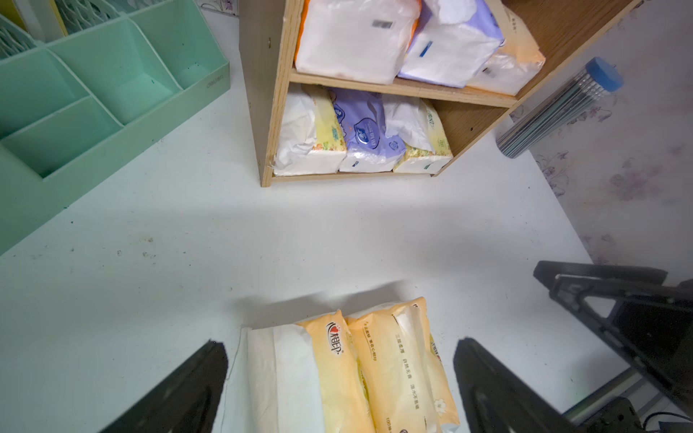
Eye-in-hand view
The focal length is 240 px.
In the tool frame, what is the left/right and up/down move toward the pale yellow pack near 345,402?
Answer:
0.003 m right; 0.149 m down.
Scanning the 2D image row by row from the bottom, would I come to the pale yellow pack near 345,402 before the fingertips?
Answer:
Yes.
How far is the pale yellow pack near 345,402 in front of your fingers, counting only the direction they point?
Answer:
About 0.059 m.
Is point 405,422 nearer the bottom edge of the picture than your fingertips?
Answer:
Yes.
